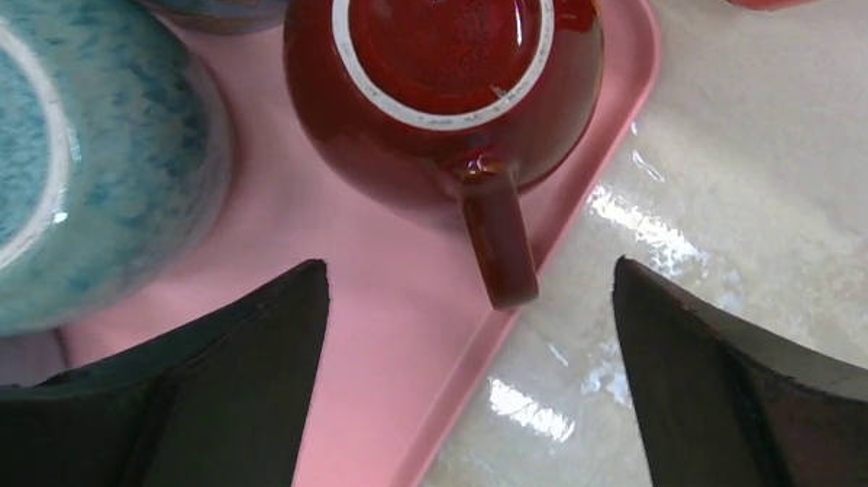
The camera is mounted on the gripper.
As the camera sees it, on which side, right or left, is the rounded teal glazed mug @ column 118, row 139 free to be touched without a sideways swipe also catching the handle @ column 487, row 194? left
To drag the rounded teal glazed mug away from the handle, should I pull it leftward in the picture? yes
